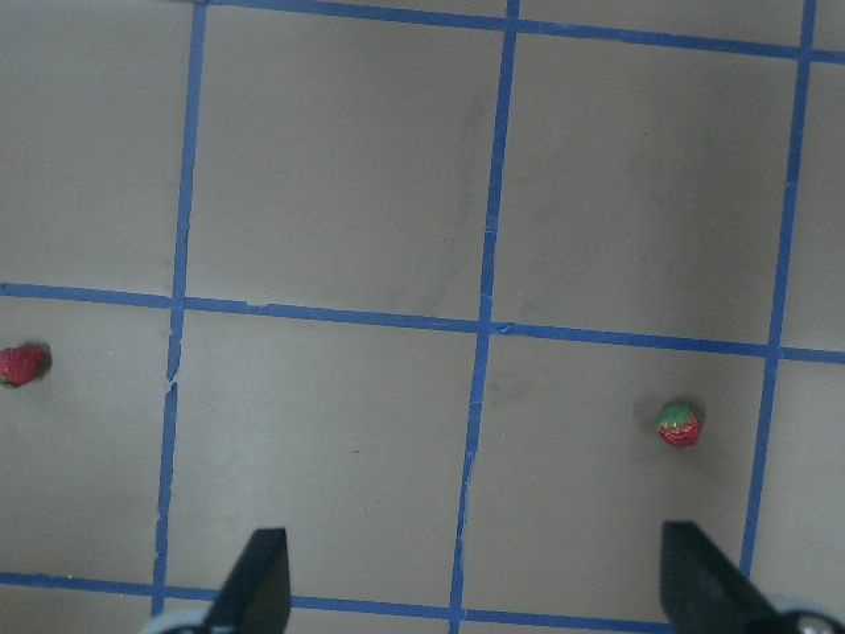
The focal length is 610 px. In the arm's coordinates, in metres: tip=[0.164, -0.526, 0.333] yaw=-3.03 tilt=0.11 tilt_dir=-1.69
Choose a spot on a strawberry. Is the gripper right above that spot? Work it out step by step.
Strawberry: at (21, 363)
Spot straight below the gripper: (434, 393)
Offset right in the image ≈ -0.312 m
Offset up in the image ≈ 0.033 m
Image right, in the arm's axes = (cos(yaw), sin(yaw)) = (cos(-3.03), sin(-3.03)) = (-0.994, -0.111)
Image up, in the arm's axes = (-sin(yaw), cos(yaw)) = (0.111, -0.994)
Move = offset right * image right + offset up * image up = -0.312 * (-0.994, -0.111) + 0.033 * (0.111, -0.994) = (0.314, 0.002) m
Goal = tip + move = (0.164, -0.526) + (0.314, 0.002) = (0.478, -0.524) m
Distance to move = sqrt(0.314^2 + 0.002^2) = 0.314 m
Lined up (within 0.02 m)? 0.314 >= 0.02, so no
